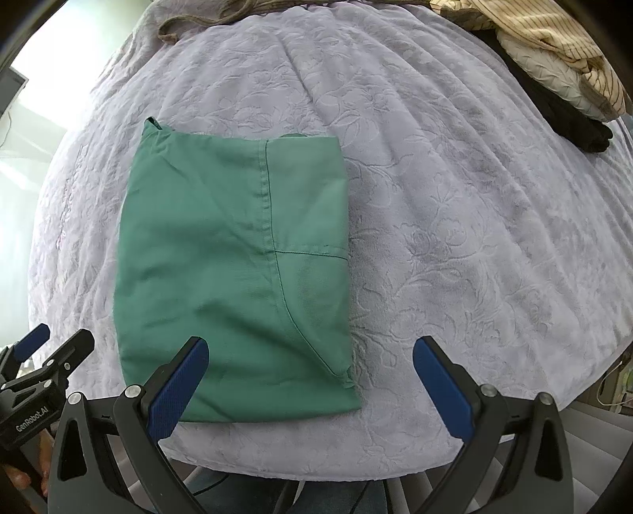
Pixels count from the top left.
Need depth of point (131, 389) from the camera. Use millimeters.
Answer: 64
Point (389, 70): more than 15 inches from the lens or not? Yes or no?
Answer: no
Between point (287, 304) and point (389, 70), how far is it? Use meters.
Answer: 0.298
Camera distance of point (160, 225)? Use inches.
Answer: 8.1
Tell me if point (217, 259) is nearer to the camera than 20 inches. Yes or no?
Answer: yes
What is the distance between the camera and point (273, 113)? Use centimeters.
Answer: 21.9
